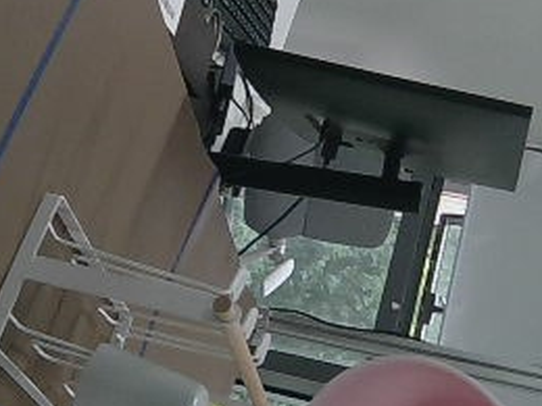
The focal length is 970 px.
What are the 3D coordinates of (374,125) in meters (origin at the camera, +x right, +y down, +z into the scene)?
(0.122, -0.091, 1.155)

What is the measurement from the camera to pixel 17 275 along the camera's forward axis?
2.335 feet

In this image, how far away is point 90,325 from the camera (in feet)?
2.861

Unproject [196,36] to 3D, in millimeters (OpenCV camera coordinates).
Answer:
(-85, -192, 1120)

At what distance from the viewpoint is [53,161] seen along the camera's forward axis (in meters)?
0.748

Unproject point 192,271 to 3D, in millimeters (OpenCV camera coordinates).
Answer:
(-92, 81, 1135)

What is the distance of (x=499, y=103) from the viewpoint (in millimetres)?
973

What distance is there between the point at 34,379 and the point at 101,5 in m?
0.310

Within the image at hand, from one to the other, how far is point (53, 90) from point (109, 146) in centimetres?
12.2

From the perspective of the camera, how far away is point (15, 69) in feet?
2.210

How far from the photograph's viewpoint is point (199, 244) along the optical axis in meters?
1.142

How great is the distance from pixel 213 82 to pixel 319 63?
0.288 m

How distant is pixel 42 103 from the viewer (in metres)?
0.718

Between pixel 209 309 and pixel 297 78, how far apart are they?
44.6cm

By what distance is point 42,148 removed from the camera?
2.396ft

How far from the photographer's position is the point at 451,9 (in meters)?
2.623
